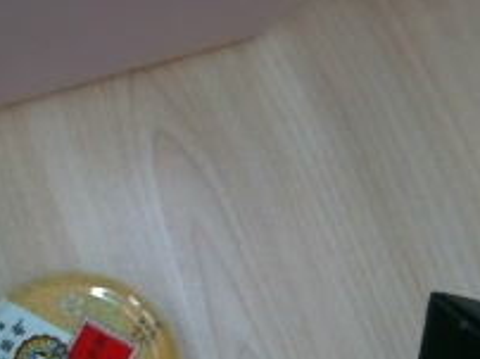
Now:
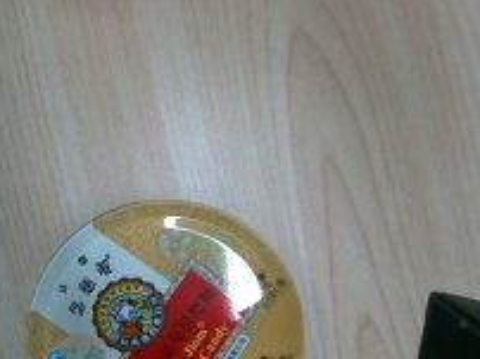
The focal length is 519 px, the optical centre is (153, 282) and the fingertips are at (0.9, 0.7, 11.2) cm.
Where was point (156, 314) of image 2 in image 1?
out of view
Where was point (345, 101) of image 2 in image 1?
[203, 178]
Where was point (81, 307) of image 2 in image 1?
out of view
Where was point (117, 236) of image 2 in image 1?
[26, 304]
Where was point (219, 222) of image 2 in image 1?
[104, 284]
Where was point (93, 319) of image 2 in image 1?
out of view
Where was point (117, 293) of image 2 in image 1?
[31, 348]
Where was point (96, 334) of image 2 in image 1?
out of view
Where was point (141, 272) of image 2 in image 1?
[47, 329]
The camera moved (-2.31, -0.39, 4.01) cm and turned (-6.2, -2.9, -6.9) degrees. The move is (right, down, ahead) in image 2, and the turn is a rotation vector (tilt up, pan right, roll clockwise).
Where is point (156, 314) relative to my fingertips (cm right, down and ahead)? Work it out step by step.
In image 1: out of view, so can't triangulate
Depth ≈ 12.9 cm
Right of the camera = (x − centre x) × depth / focal length = (156 − 153) × 12.9 / 519 = 0.1 cm
Down from the camera = (y − centre y) × depth / focal length = (314 − 282) × 12.9 / 519 = 0.8 cm
Offset = (right, down, depth) − fingertips = (0.1, 0.8, 12.9) − (0.9, 0.7, 11.2) = (-0.8, 0.1, 1.7) cm
If I closed now, would that point be between the fingertips? no
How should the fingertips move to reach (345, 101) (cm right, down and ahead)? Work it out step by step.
In image 1: (203, 178)
Lens distortion: small
With the camera's turn undone = (203, 178) rotated by (6.2, 2.9, 6.9) degrees = (247, 126)
Parallax in x = 247 − 345 = -98 px
Pixels from centre = 247 − 153 = 94 px
Depth = (focal length × move right − pixels from centre × move ahead) / parallax = (519 × (-2.31) − 94 × 4.01) / (-98) = (-1198.89 − 376.94) / (-98) = -1575.83 / (-98) = 16.1 cm
Right of the camera = (x − centre x) × depth / focal length = (345 − 153) × 16.1 / 519 = 6.0 cm
Down from the camera = (y − centre y) × depth / focal length = (101 − 282) × 16.1 / 519 = -5.6 cm
Offset = (right, down, depth) − fingertips = (6.0, -5.6, 16.1) − (0.9, 0.7, 11.2) = (5.1, -6.3, 4.9) cm
If I closed now, would that point be between the fingertips? no
